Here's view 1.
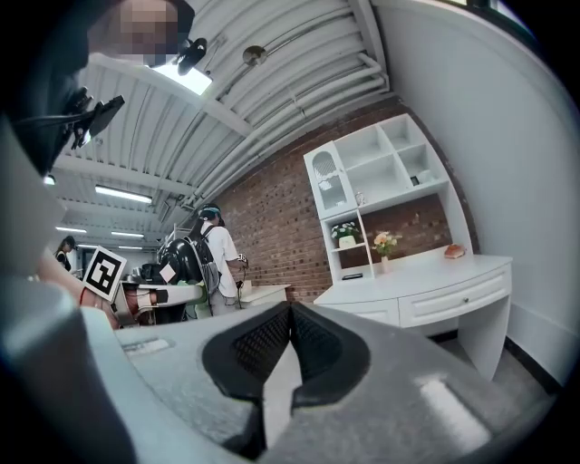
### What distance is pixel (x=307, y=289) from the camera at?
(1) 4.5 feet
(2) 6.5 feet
1

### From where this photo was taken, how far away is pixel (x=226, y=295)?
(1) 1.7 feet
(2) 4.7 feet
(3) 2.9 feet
3

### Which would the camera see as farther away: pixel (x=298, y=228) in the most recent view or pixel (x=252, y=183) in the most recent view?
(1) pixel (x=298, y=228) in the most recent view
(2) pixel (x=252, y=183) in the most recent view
2

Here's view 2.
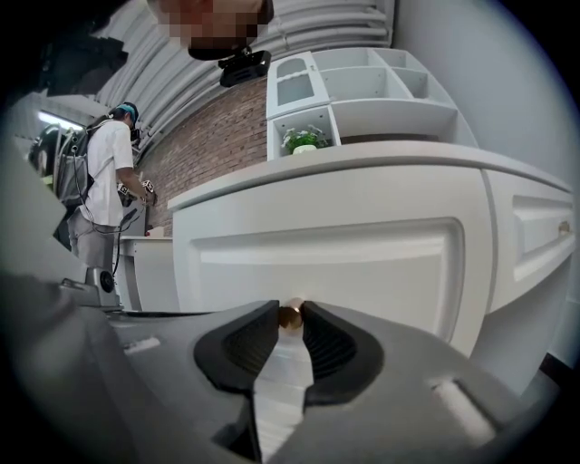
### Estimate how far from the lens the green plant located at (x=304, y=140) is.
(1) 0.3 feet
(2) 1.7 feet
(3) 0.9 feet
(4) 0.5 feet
2

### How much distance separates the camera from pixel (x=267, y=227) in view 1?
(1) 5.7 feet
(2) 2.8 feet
1

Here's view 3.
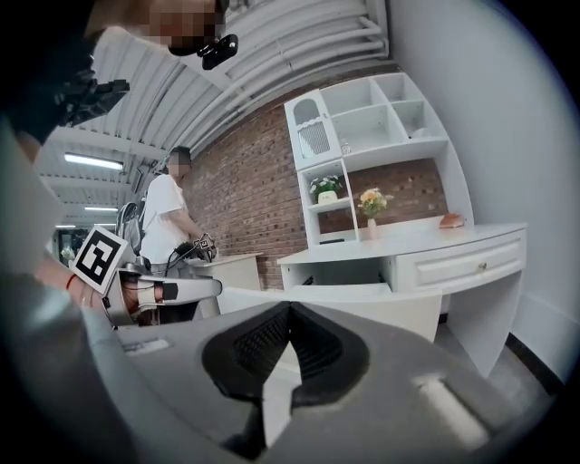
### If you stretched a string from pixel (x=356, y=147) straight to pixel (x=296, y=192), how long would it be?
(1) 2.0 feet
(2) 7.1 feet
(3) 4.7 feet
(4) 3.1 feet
1

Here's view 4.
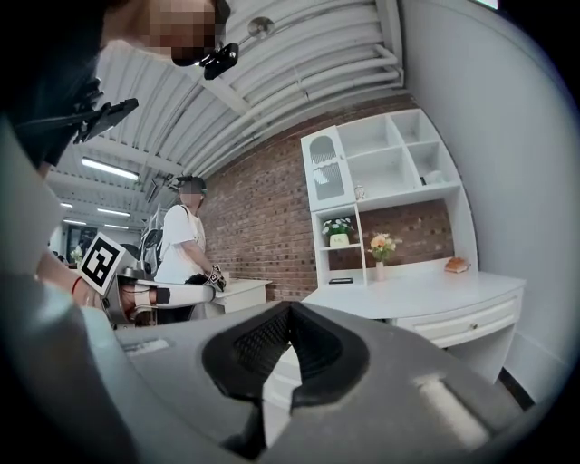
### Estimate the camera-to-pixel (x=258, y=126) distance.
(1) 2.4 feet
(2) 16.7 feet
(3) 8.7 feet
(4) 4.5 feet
4

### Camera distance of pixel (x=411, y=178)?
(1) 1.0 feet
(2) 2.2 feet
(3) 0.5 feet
2

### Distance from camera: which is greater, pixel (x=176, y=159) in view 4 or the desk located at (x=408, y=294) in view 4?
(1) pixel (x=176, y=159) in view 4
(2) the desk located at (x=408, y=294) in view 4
1

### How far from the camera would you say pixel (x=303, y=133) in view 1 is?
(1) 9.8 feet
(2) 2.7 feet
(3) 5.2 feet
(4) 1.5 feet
3

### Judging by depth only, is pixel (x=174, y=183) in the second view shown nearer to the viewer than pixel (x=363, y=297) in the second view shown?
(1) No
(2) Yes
1

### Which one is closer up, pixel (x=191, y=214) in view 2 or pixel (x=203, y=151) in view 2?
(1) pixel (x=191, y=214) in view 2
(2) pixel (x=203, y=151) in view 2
1

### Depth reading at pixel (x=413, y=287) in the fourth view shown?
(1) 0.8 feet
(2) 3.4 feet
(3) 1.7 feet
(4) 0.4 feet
3

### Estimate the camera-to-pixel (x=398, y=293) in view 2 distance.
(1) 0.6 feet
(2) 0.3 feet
2

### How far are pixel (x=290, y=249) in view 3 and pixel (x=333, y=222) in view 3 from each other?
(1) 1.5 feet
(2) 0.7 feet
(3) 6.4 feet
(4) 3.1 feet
1

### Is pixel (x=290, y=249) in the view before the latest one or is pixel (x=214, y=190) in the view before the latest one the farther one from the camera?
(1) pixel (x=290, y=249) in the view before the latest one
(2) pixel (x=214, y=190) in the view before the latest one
2

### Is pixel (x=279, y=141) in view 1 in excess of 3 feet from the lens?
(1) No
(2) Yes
2

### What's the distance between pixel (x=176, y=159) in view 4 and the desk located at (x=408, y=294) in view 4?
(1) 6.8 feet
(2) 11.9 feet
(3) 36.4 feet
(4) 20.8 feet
2

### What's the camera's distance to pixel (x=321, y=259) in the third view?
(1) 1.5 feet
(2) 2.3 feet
1

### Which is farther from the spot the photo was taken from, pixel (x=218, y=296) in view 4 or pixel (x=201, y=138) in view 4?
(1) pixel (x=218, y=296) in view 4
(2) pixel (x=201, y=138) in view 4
2

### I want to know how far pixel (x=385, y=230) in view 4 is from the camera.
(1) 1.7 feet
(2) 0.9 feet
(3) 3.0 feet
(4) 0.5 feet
3

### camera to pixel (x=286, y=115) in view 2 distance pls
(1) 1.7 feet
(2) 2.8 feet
1

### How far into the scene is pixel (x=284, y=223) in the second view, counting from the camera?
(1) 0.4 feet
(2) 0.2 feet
1

